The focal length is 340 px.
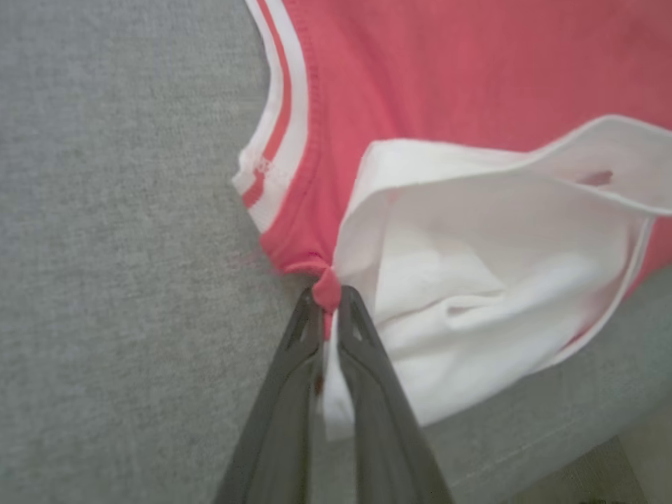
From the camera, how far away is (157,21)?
12.0 cm

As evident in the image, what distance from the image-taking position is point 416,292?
0.294 feet

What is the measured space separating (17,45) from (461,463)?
0.200 metres

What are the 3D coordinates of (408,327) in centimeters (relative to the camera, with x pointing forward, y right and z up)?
(8.8, 1.9, -2.0)

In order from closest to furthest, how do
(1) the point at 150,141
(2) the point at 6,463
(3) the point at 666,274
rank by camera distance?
1. (2) the point at 6,463
2. (1) the point at 150,141
3. (3) the point at 666,274

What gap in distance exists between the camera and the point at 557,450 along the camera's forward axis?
0.428ft

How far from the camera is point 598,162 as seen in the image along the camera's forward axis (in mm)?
96

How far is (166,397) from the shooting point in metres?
0.087

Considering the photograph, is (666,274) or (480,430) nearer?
(480,430)

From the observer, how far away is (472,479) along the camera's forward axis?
0.379ft

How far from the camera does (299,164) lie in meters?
0.105

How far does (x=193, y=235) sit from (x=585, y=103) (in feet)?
0.635

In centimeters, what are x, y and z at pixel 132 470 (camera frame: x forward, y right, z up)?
(8.1, -5.1, -5.5)

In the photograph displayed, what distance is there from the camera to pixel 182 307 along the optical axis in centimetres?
9.3

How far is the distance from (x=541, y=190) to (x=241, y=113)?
95 mm

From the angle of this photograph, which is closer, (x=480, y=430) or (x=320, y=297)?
(x=320, y=297)

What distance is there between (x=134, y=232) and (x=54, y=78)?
5.7 cm

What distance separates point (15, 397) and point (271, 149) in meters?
0.094

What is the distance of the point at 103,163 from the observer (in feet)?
0.322

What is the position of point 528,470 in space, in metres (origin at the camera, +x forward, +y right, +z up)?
(0.126, 0.074, -0.084)

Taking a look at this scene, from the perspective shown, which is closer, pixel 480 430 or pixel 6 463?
pixel 6 463

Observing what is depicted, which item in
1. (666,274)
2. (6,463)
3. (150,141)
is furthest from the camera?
(666,274)

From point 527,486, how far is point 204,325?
0.136m
